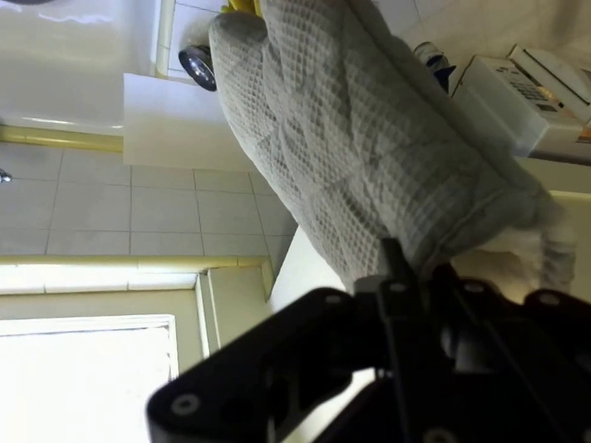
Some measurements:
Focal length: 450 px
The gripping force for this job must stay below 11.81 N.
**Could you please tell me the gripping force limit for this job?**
The gripping force must stay below 11.81 N.

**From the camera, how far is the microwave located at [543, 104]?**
Around 73.8 centimeters

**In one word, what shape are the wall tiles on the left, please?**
Square

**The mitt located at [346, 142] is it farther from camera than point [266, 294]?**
No

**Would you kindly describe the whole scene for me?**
A black gripper is holding a quilted, light grey mitt in what looks like a kitchen, seen at a sideways angle. Pale wall tiles with yellow trim run along the left, above a bright white area at the lower left. A white appliance with a keypad is at the upper right.

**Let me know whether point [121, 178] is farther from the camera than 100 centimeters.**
No

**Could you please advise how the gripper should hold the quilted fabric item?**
Firmly, by its cuff end.

